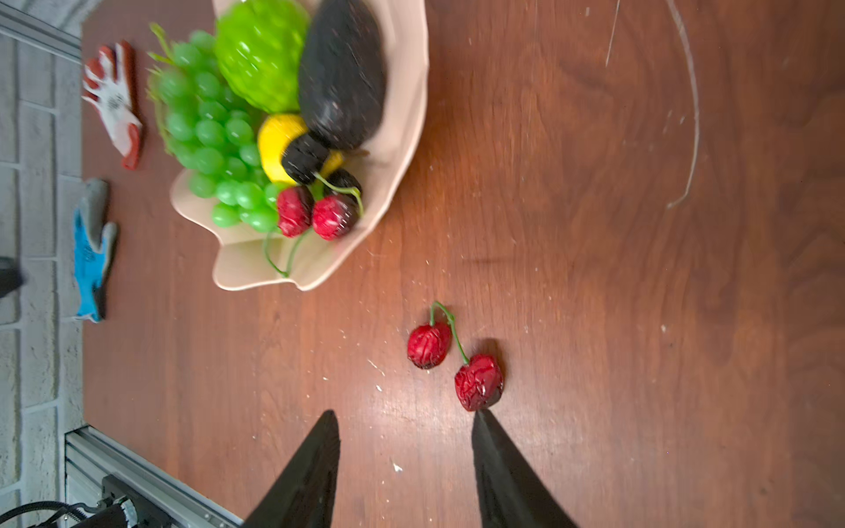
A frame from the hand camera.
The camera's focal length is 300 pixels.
(1) If a robot correctly reported which side of the red cherry at (429, 342) the bumpy lime-green ball is on, what did it report, left or right?
Solution: left
(2) Is it accurate to tell a viewer of this photo that the red cherry at (429, 342) sits on the right side of the bumpy lime-green ball?
Solution: yes
